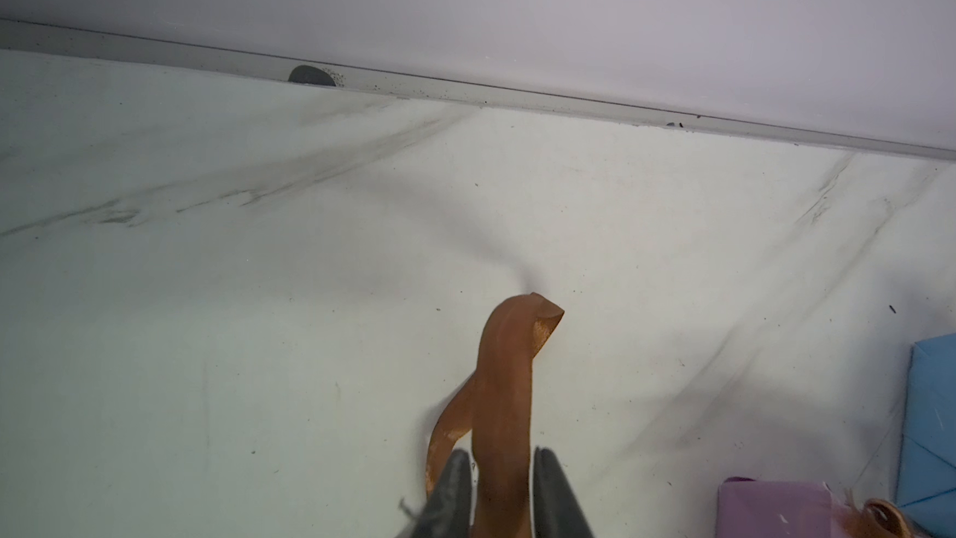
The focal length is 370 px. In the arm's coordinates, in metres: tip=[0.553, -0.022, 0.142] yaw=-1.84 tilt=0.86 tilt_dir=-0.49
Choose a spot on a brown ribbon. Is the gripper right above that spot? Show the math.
Brown ribbon: at (503, 495)
Going straight down, the gripper lands at: (508, 470)
Error right in the picture ≈ -0.004 m
Error up in the picture ≈ -0.003 m
Picture right, in the arm's axes = (cos(yaw), sin(yaw)) = (cos(-1.84), sin(-1.84)) = (-0.266, -0.964)
Picture up, in the arm's axes = (-sin(yaw), cos(yaw)) = (0.964, -0.266)
Move = error right × picture right + error up × picture up = -0.004 × (-0.266, -0.964) + (-0.003) × (0.964, -0.266) = (-0.002, 0.005) m
New position = tip + move = (0.553, -0.022) + (-0.002, 0.005) = (0.551, -0.017) m
Distance to move = √((-0.002)² + 0.005²) = 0.005 m
Lined up (within 0.02 m)? 0.005 < 0.02, so yes
